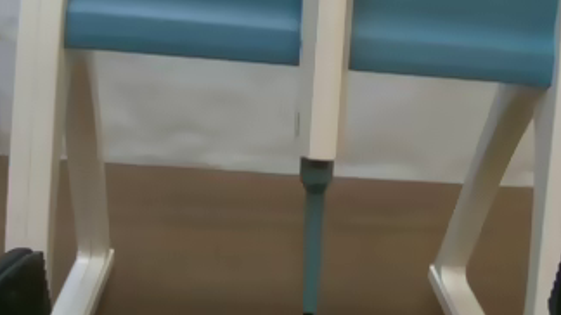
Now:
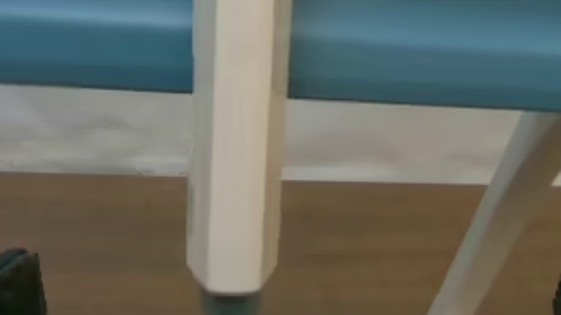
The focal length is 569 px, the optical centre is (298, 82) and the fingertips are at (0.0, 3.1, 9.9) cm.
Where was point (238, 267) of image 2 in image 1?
[324, 145]
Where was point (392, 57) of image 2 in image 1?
[407, 49]
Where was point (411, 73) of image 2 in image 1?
[417, 58]
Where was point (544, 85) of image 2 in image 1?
[491, 65]
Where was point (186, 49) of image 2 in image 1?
[292, 41]
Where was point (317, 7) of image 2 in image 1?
[366, 20]
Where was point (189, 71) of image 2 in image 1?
[296, 53]
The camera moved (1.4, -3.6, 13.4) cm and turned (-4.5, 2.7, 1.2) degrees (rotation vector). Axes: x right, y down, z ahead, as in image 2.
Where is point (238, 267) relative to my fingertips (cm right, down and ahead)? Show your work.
Same point in image 1: (324, 145)
Lens distortion: small
Without the rotation = (324, 145) rotated by (4.5, -2.7, -1.2) degrees = (298, 100)
Parallax in y = 100 - 267 = -167 px
Pixels from centre = 100 - 82 = 18 px
Depth = (focal length * move down - pixels from centre * move ahead) / parallax = (569 * (-3.6) - 18 * 13.4) / (-167) = (-2048.4 - 241.2) / (-167) = -2289.6 / (-167) = 13.7 cm
Right of the camera = (x - centre x) * depth / focal length = (238 - 298) * 13.7 / 569 = -1.4 cm
Down from the camera = (y - centre y) * depth / focal length = (267 - 82) * 13.7 / 569 = 4.5 cm
Offset = (right, down, depth) - fingertips = (-1.4, 4.5, 13.7) - (0.0, 3.1, 9.9) = (-1.4, 1.4, 3.8) cm
Would closing now pinch that exact spot? no
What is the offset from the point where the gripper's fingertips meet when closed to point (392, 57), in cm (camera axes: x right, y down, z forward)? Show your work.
Same point in image 1: (407, 49)
Lens distortion: small
Without the rotation = (407, 49) rotated by (4.5, -2.7, -1.2) degrees = (379, 2)
Parallax in y = 2 - 57 = -55 px
Pixels from centre = 2 - 82 = -80 px
Depth = (focal length * move down - pixels from centre * move ahead) / parallax = (569 * (-3.6) - (-80) * 13.4) / (-55) = (-2048.4 - (-1072)) / (-55) = -976.4 / (-55) = 17.8 cm
Right of the camera = (x - centre x) * depth / focal length = (392 - 298) * 17.8 / 569 = 2.9 cm
Down from the camera = (y - centre y) * depth / focal length = (57 - 82) * 17.8 / 569 = -0.8 cm
Offset = (right, down, depth) - fingertips = (2.9, -0.8, 17.8) - (0.0, 3.1, 9.9) = (2.9, -3.9, 7.9) cm
Would closing now pinch that exact spot? no
